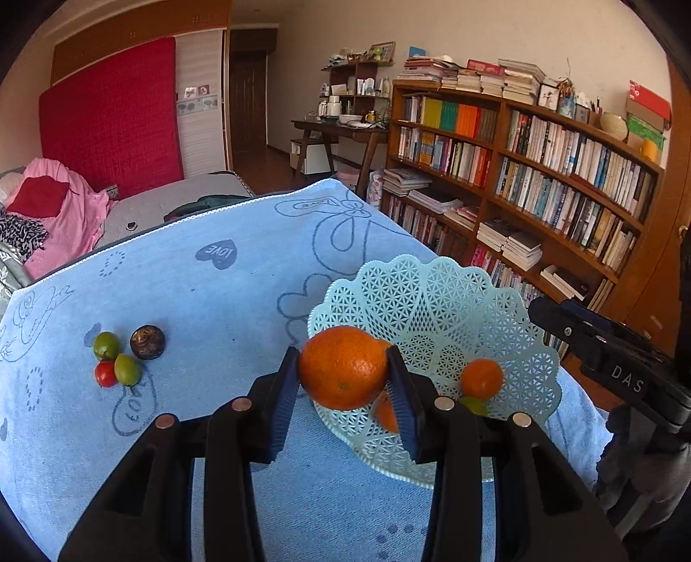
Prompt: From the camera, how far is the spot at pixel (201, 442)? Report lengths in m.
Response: About 0.06 meters

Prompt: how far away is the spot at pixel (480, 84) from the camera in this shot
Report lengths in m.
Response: About 0.90 meters

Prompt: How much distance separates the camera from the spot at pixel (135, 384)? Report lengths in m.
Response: About 0.19 meters

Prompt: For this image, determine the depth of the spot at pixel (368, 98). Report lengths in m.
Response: About 1.87 meters

